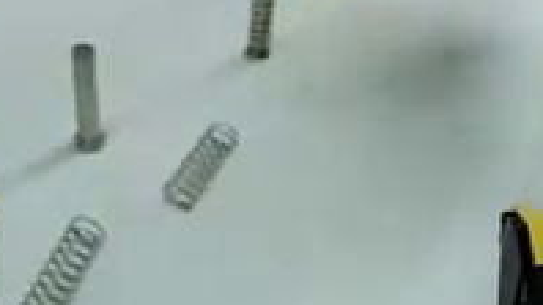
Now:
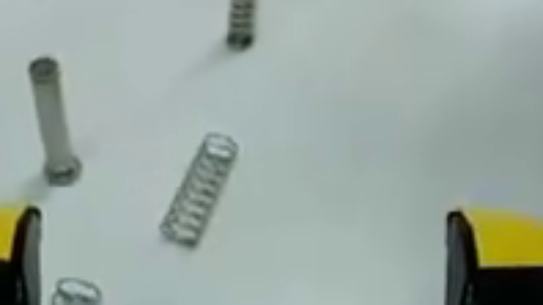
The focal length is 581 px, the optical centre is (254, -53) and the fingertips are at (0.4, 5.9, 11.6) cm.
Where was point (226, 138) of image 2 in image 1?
[229, 128]
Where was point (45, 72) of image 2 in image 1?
[84, 55]
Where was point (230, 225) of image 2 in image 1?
[225, 197]
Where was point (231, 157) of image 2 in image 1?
[232, 144]
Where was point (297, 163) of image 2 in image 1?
[296, 155]
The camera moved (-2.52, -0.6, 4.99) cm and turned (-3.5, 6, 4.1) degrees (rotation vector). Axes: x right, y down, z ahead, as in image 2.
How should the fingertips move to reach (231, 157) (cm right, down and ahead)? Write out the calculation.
Same point in image 1: (232, 144)
Lens distortion: small
With the camera's turn undone = (232, 144) rotated by (3.5, -6, -4.1) degrees = (184, 110)
Shift in x = 184 - 231 = -47 px
Pixels from centre = 184 - 254 = -70 px
Depth = (focal length * move right - pixels from centre * move ahead) / shift = (581 * (-2.52) - (-70) * 4.99) / (-47) = (-1464.12 - (-349.3)) / (-47) = -1114.82 / (-47) = 23.7 cm
Right of the camera: about -1.0 cm
Down from the camera: about 8.9 cm
Offset = (right, down, depth) - fingertips = (-1.0, 8.9, 23.7) - (0.4, 5.9, 11.6) = (-1.4, 3.0, 12.1) cm
Would the fingertips close on that exact spot? no
